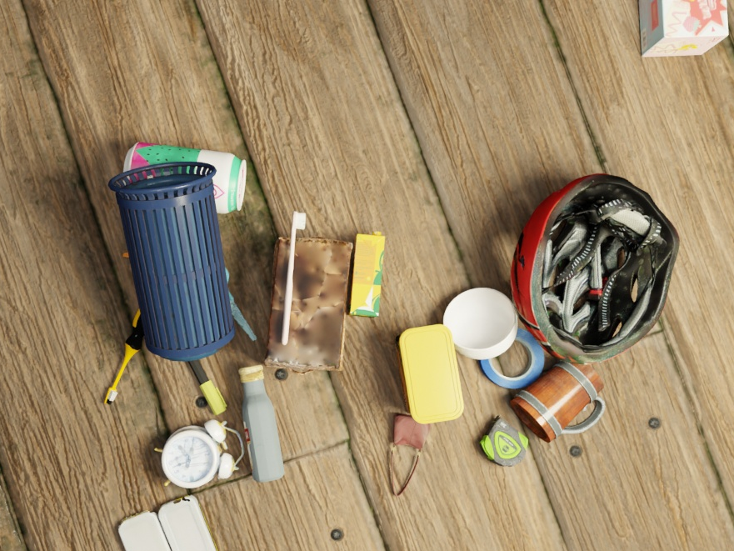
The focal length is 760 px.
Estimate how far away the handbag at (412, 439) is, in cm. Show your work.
Edges: (409, 415), (396, 495)
Actual size across the line of sight ~ 12.0 cm
Apparent size = sqrt((409 - 396)**2 + (495 - 415)**2) = 81 px
Depth = focal length * actual size / apparent size = 760 * 12.0 / 81 = 112.6 cm
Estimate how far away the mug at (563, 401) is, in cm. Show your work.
Edges: (529, 428), (599, 376)
Actual size across the line of sight ~ 12.6 cm
Apparent size = sqrt((599 - 529)**2 + (428 - 376)**2) = 87 px
Depth = focal length * actual size / apparent size = 760 * 12.6 / 87 = 110.1 cm
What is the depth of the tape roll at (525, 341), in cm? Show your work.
Edges: (491, 382), (539, 343)
Actual size across the line of sight ~ 9.1 cm
Apparent size = sqrt((539 - 491)**2 + (382 - 343)**2) = 62 px
Depth = focal length * actual size / apparent size = 760 * 9.1 / 62 = 111.5 cm
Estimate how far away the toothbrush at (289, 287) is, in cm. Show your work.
Edges: (300, 211), (280, 342)
Actual size across the line of sight ~ 17.8 cm
Apparent size = sqrt((300 - 280)**2 + (342 - 211)**2) = 133 px
Depth = focal length * actual size / apparent size = 760 * 17.8 / 133 = 101.7 cm
